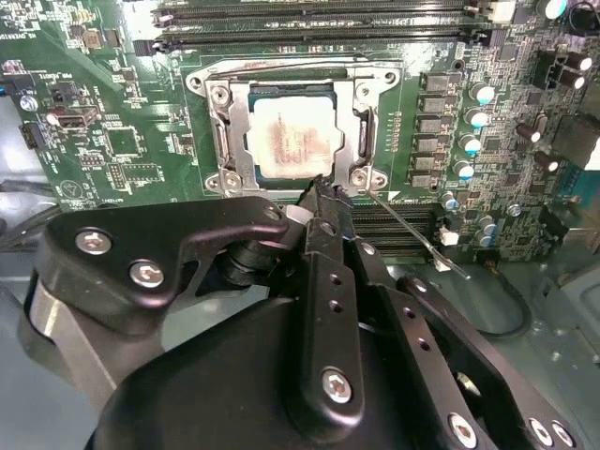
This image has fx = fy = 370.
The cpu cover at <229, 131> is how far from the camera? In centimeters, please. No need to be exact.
19 cm
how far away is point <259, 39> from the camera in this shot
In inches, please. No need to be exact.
7 in
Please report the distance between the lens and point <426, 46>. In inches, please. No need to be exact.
7 in
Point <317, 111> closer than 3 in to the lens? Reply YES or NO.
NO
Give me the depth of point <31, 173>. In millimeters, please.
227 mm
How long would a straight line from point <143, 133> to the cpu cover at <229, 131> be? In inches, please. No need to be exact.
2 in
